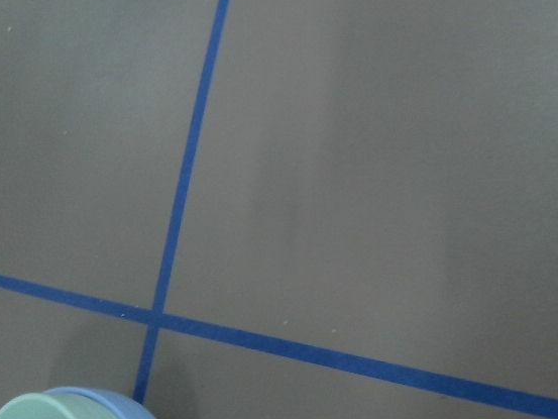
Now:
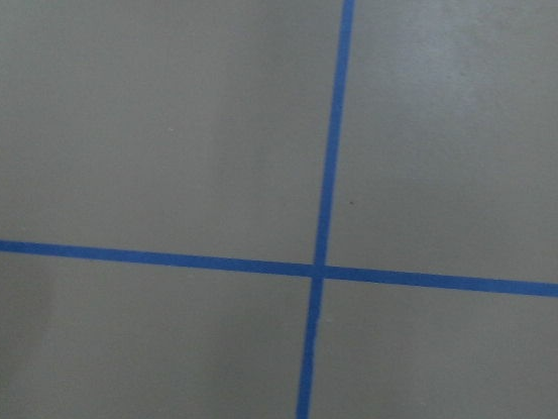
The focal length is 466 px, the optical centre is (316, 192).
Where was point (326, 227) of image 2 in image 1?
out of view
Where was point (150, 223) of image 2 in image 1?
out of view
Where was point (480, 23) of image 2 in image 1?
out of view
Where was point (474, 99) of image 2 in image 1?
out of view
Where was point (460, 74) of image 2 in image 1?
out of view
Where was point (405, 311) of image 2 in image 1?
out of view
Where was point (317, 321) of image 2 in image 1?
out of view
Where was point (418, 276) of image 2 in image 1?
out of view
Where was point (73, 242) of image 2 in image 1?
out of view
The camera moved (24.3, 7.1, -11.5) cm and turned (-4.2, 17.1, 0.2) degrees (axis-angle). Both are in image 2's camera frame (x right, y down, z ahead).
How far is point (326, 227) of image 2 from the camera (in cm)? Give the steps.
Match in image 1: out of view, so can't triangulate
Estimated depth ~ 37.4 cm
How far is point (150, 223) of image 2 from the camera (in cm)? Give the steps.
Match in image 1: out of view, so can't triangulate
Estimated depth ~ 38.3 cm
